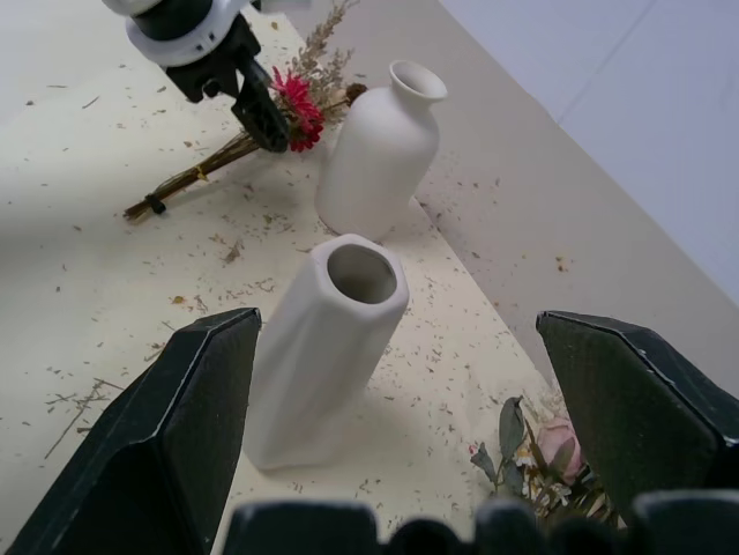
Q1. the depth at the spot at column 569, row 73?
A. 14.3 in
B. 27.4 in
A1. B. 27.4 in

Q2. I want to know how far the spot at column 358, row 288 is from the camera.
A. 3.7 in
B. 7.5 in
A2. B. 7.5 in

Q3. What's the as-the-crow-flies distance from the spot at column 676, row 97 to the spot at column 274, row 242?
A. 34.0 in
B. 52.2 in
C. 22.2 in
A3. C. 22.2 in

